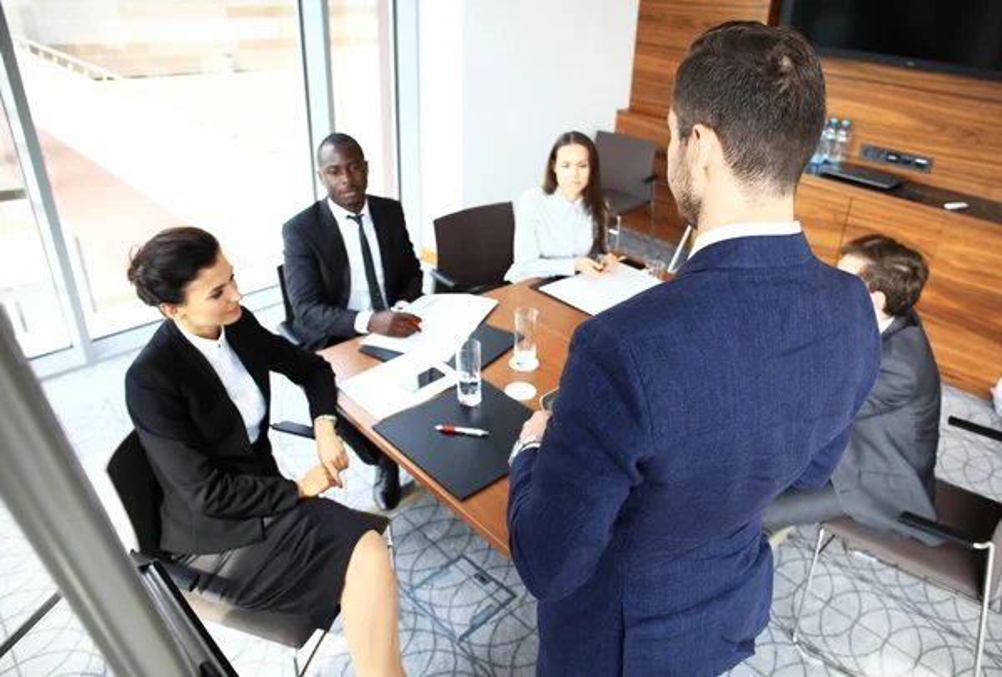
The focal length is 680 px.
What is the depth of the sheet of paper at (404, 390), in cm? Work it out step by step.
Endpoints: (355, 403), (447, 365)
True size ≈ 29.9 cm
Size in pixels = √((447 − 355)² + (403 − 365)²) = 100 px
Depth = focal length × true size / size in pixels = 680 × 29.9 / 100 = 203.3 cm
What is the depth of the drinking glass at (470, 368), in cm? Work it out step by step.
Endpoints: (469, 338), (471, 407)
True size ≈ 19.5 cm
Size in pixels = √((471 − 469)² + (407 − 338)²) = 69 px
Depth = focal length × true size / size in pixels = 680 × 19.5 / 69 = 192.2 cm
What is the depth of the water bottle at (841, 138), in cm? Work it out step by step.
Endpoints: (846, 119), (837, 162)
True size ≈ 28.1 cm
Size in pixels = √((846 − 837)² + (162 − 119)²) = 44 px
Depth = focal length × true size / size in pixels = 680 × 28.1 / 44 = 434.3 cm
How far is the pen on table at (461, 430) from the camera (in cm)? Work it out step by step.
Endpoints: (434, 428), (489, 433)
True size ≈ 14.7 cm
Size in pixels = √((489 − 434)² + (433 − 428)²) = 55 px
Depth = focal length × true size / size in pixels = 680 × 14.7 / 55 = 181.7 cm
